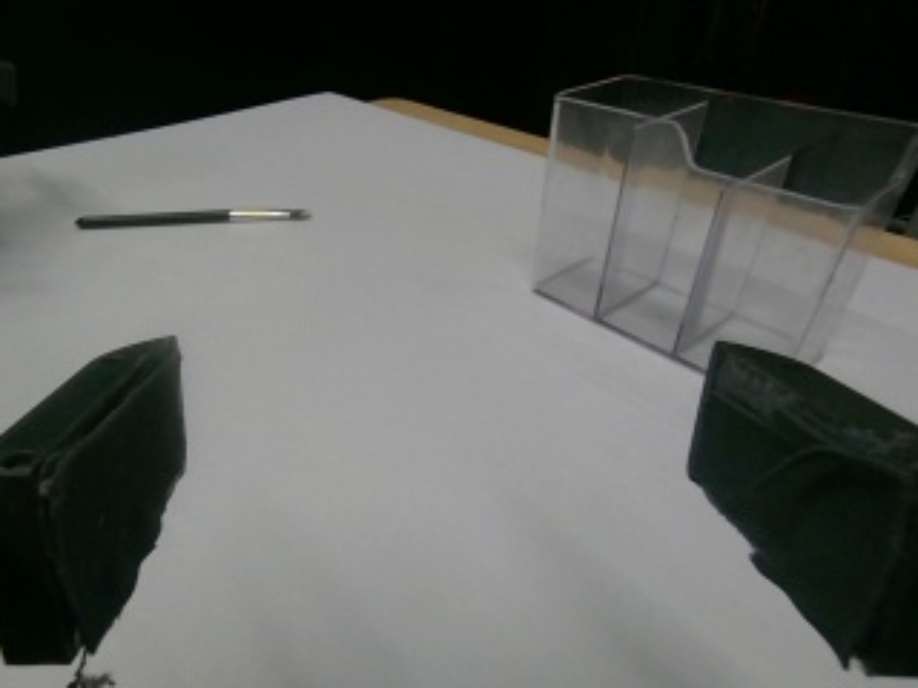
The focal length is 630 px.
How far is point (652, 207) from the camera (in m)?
0.26
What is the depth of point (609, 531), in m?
0.21
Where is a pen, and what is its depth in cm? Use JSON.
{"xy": [233, 213], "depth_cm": 42.2}
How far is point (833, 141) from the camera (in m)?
0.26
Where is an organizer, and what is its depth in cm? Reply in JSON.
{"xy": [724, 193], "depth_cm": 23.4}
